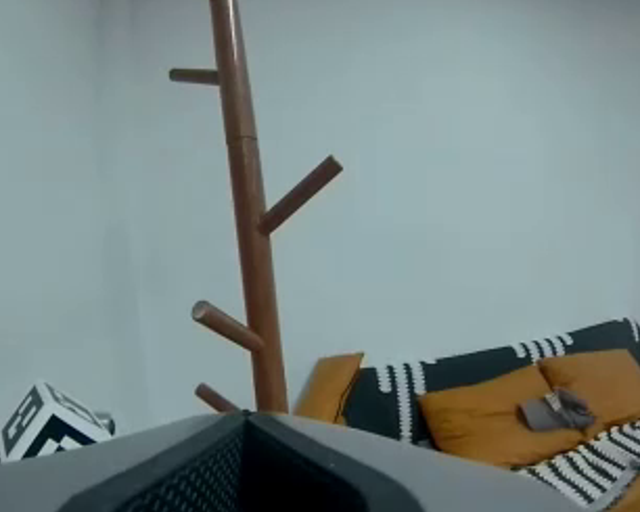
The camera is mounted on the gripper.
depth check: pixel (72, 210) vs pixel (304, 193), which is farther

It would be pixel (72, 210).

If you measured straight from pixel (72, 210) to pixel (172, 136) with a ruler, what would you get?

Looks like 19.7 in.

How far away does pixel (494, 157) sit from the point where this was shot?

The depth is 49.3 in.

depth from camera for pixel (151, 107)

Looks like 44.8 in.

Measure pixel (494, 157) to pixel (151, 107), straight line.

They're about 57.3 in apart.

Let me know the depth of pixel (515, 241).

Approximately 49.5 in.

Report the point-to-point distance between pixel (500, 245) and pixel (515, 241).

Somewhere around 2.9 in.

